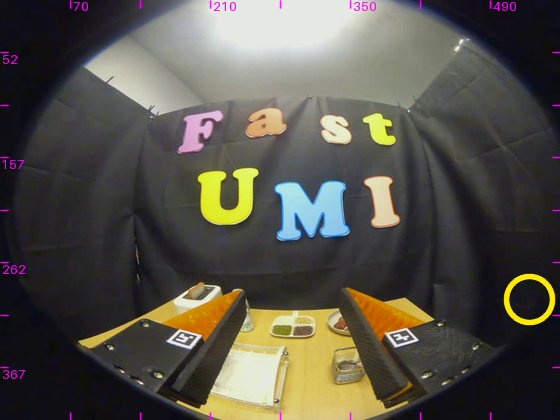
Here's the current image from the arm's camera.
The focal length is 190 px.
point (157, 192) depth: 91.7 centimetres
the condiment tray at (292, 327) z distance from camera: 55.0 centimetres
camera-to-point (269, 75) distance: 162.2 centimetres
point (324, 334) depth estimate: 49.3 centimetres
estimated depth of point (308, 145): 95.2 centimetres
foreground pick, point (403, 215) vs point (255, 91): point (403, 215)
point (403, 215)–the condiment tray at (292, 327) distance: 83.0 centimetres
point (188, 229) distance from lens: 89.2 centimetres
